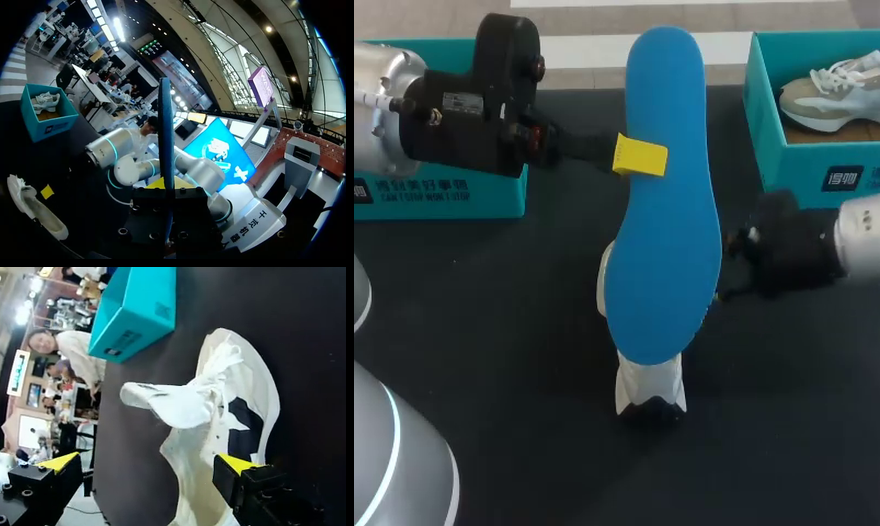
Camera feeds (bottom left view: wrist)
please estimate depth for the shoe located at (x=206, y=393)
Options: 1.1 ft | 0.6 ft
0.6 ft
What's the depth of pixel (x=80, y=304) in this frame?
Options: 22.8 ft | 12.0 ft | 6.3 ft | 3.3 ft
12.0 ft
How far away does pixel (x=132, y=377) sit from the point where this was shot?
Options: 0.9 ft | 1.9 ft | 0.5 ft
1.9 ft
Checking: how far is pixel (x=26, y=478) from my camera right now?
0.2 ft.
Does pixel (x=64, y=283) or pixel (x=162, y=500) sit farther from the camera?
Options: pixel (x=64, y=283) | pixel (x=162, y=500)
pixel (x=64, y=283)
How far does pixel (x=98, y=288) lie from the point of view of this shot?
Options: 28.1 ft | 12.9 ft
12.9 ft
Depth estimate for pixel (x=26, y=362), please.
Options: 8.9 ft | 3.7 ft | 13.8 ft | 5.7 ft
13.8 ft
